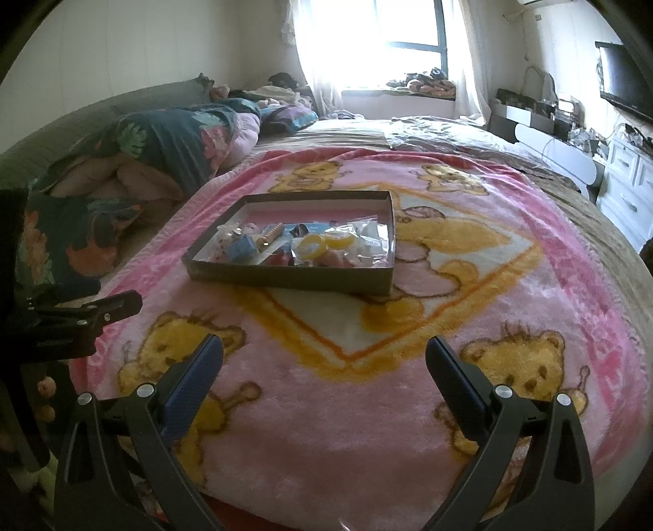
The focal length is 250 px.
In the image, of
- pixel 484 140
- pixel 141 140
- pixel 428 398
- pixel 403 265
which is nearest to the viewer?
pixel 428 398

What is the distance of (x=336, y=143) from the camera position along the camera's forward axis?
37.90 inches

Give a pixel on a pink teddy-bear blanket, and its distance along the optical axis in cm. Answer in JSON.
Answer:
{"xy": [367, 409], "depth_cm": 18.6}

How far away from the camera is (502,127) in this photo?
5.807 ft

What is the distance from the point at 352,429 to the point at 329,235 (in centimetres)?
22.0

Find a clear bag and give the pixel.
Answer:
(326, 243)

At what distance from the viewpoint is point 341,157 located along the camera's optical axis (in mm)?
717

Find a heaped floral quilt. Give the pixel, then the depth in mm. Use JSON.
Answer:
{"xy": [135, 163], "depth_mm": 466}

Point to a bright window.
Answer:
[388, 36]

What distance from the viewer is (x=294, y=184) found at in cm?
60.1

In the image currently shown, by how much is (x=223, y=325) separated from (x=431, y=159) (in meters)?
0.715

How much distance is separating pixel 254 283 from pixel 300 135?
114.1cm

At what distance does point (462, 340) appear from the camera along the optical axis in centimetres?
22.5

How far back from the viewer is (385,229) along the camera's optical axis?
1.281ft

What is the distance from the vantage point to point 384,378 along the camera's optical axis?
20.6cm

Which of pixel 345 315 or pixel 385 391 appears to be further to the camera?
pixel 345 315

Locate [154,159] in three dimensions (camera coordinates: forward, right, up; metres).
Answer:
(0.477, -0.422, 0.272)

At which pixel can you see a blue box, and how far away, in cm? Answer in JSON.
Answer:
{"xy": [240, 248], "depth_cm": 33.5}

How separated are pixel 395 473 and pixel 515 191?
67.2 cm

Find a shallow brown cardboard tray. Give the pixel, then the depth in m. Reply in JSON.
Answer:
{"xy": [285, 281], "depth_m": 0.307}

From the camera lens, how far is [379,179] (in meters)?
0.583

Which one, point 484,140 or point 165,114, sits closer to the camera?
point 165,114

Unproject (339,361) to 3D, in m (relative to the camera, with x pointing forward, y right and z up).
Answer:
(0.226, 0.015, -0.087)
